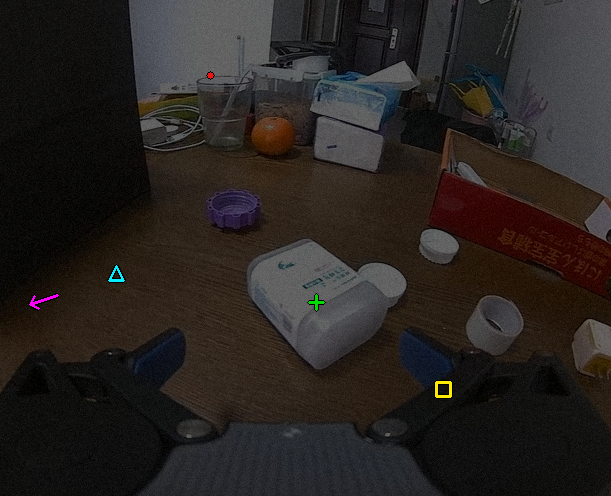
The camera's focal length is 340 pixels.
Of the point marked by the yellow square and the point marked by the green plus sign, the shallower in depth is the point marked by the yellow square.
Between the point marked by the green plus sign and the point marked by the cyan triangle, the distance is 18.4 cm.
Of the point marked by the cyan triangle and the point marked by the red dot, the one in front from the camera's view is the point marked by the cyan triangle.
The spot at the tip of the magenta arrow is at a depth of 21.7 cm.
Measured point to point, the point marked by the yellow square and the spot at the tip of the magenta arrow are 30.9 cm apart.
